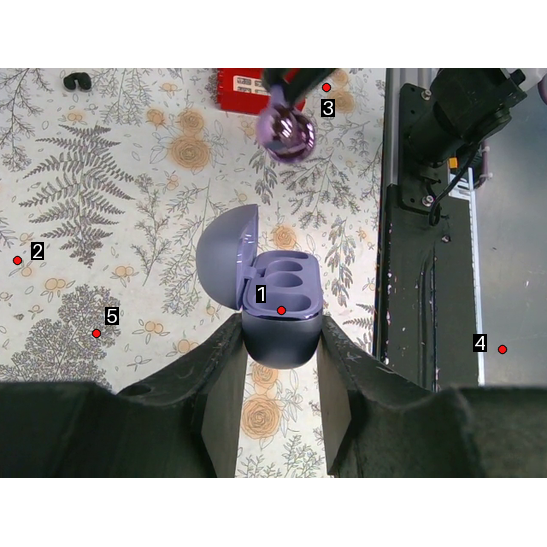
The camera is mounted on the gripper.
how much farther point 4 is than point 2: 94 millimetres
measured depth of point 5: 337 millimetres
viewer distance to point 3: 490 millimetres
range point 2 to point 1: 321 millimetres
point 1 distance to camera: 122 millimetres
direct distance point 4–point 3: 404 millimetres
